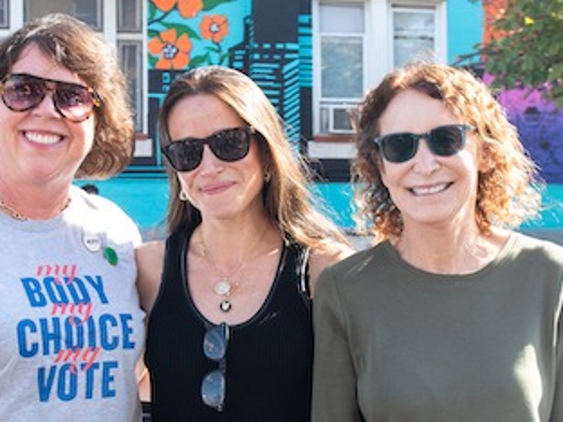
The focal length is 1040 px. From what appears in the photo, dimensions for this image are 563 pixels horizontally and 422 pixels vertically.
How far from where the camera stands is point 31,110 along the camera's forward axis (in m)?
2.31

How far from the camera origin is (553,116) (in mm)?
13882

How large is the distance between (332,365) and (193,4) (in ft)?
34.8

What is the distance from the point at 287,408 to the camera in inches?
97.6

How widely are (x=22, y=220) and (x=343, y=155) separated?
10885 millimetres

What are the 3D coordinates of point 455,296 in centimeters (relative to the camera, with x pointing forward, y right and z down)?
(240, 39, 19)

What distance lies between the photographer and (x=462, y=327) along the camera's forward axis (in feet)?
7.75

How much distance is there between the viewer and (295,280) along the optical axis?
2599 millimetres

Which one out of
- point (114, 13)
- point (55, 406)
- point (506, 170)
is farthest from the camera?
point (114, 13)

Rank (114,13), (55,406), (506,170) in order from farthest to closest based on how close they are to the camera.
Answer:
(114,13) > (506,170) > (55,406)

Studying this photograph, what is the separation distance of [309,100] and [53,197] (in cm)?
1063

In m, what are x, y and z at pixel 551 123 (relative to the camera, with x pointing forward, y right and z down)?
(13.89, 3.46, -1.14)

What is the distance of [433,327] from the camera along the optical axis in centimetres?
236

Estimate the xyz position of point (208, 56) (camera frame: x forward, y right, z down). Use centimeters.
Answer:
(1263, -89, -188)

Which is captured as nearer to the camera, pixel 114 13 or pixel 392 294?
pixel 392 294

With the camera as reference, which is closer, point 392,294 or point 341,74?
point 392,294

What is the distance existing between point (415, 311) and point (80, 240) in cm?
78

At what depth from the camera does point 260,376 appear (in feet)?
8.09

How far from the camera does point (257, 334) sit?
2.49 meters

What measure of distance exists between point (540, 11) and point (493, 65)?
81 centimetres

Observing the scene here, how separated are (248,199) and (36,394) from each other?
0.76 meters

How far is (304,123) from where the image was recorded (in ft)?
42.2
